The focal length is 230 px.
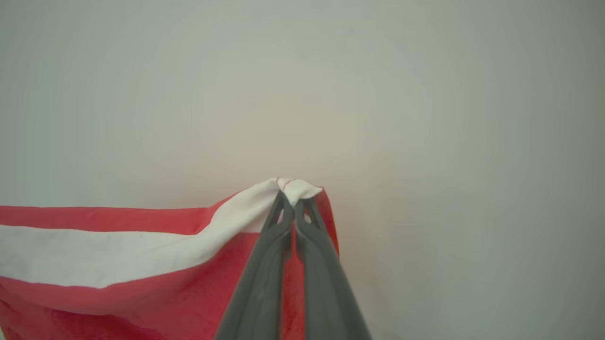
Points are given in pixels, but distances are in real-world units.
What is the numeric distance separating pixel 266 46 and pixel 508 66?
0.23 metres

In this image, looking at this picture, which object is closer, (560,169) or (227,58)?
(560,169)

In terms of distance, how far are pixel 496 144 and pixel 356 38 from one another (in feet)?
0.53

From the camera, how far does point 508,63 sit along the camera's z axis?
0.654ft

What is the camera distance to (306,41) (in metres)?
0.23

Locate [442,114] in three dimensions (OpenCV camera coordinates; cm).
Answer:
(13.1, -6.9, 21.8)

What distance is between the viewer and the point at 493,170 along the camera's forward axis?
8.01 inches

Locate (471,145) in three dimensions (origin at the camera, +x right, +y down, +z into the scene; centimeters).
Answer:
(15.5, -4.0, 21.3)

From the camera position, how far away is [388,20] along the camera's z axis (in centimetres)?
20.7

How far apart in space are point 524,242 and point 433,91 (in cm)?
16.8

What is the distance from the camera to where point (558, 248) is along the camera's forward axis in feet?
0.67

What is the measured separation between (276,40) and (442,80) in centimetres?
16.4

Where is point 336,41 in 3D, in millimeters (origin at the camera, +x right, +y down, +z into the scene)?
(30, -141, 221)

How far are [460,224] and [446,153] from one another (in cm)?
7.5

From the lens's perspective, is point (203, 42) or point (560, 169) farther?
point (203, 42)

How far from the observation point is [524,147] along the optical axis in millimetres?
199

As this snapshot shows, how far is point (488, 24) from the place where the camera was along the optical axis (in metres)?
0.20

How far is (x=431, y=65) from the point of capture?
8.29 inches

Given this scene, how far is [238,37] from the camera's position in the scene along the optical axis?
0.23 metres

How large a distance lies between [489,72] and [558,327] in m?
0.29
